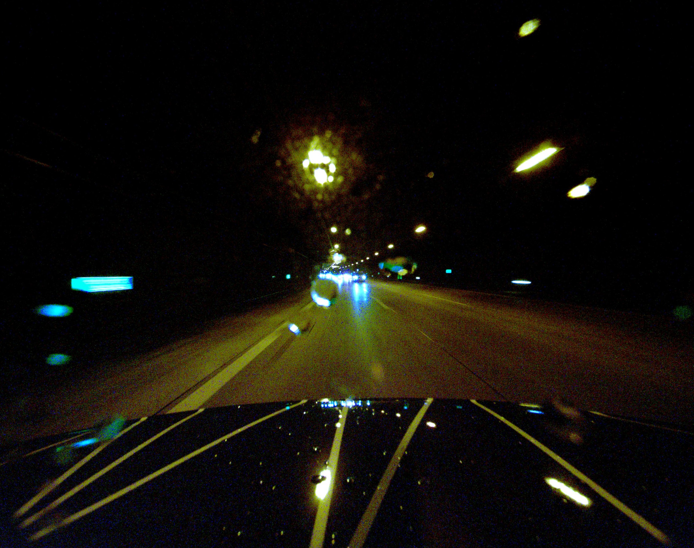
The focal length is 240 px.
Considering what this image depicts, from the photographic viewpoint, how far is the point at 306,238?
77.4 ft

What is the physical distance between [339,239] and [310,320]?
16.1 metres

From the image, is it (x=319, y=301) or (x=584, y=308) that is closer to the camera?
(x=584, y=308)

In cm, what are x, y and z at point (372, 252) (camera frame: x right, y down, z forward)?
(391, -399, 4036)

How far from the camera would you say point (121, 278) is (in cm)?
606

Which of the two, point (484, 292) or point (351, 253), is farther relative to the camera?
point (351, 253)

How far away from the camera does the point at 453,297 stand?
14.4 meters

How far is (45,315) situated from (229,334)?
3.58m

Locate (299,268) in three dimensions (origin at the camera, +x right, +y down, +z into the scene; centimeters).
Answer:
(-603, -101, 2993)

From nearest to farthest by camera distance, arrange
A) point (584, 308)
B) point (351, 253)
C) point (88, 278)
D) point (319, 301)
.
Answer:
point (88, 278) → point (584, 308) → point (319, 301) → point (351, 253)

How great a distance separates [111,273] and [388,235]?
61.5ft

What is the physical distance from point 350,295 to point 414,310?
27.5 ft

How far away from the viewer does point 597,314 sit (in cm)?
818

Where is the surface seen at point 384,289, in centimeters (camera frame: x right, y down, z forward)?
(343, 123, 2287)

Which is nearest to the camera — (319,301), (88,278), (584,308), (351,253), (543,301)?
(88,278)

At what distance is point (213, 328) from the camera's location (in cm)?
814

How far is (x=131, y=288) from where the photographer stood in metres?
6.35

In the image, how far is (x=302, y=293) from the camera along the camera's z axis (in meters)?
22.1

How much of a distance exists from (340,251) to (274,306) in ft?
86.3

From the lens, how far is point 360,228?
18.7m

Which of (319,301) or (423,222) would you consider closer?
(319,301)

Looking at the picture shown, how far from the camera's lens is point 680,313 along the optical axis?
730 cm

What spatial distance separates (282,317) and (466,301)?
9157mm
